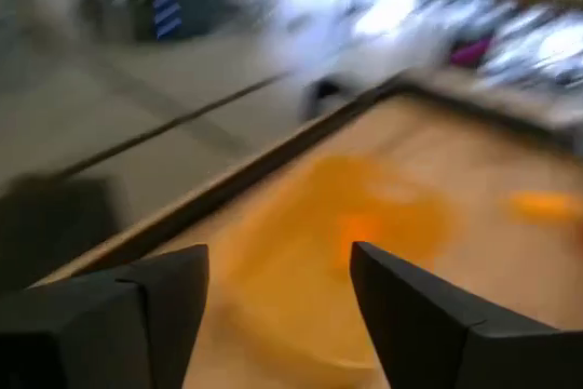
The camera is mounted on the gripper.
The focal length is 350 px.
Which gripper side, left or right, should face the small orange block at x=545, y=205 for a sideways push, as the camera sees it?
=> Right.
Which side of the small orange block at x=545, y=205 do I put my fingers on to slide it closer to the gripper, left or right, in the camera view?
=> Right.
